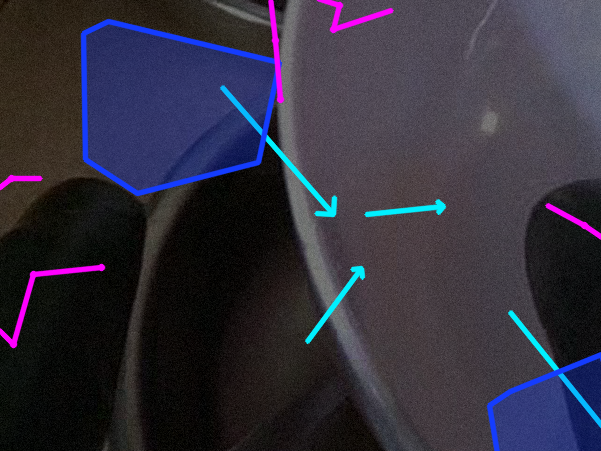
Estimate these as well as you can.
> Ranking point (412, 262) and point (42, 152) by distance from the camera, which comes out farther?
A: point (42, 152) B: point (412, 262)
A
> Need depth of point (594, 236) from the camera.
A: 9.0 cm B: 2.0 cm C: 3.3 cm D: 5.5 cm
A
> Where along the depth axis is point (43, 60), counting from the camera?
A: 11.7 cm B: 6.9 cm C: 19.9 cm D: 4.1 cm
C
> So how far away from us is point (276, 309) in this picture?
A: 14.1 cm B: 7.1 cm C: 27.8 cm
A
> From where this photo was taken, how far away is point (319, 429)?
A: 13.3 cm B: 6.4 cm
A
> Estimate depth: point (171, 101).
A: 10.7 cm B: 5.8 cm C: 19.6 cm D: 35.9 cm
C
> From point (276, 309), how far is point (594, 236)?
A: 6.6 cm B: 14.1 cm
A
